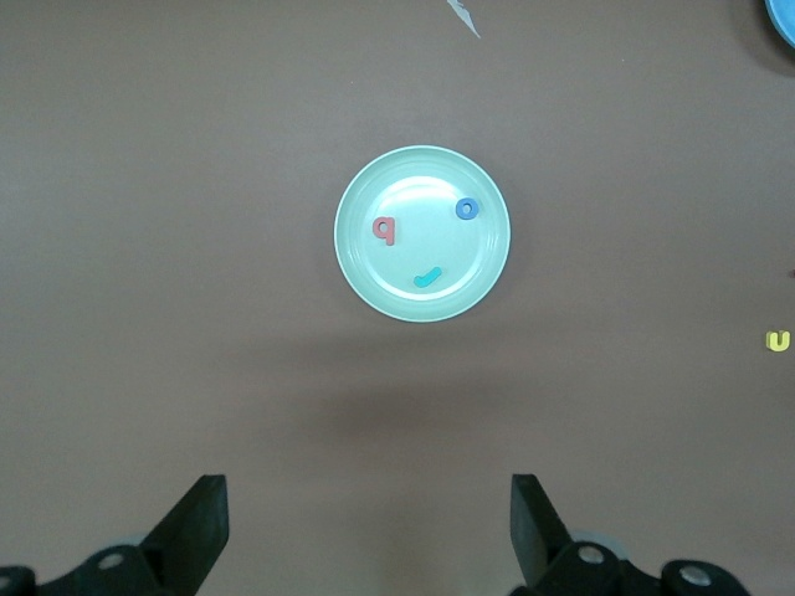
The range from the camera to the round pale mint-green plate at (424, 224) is 22.1 inches.
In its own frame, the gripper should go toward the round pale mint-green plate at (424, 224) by 1.4 inches to the right and 4.7 inches up.
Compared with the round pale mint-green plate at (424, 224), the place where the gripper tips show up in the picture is lower.
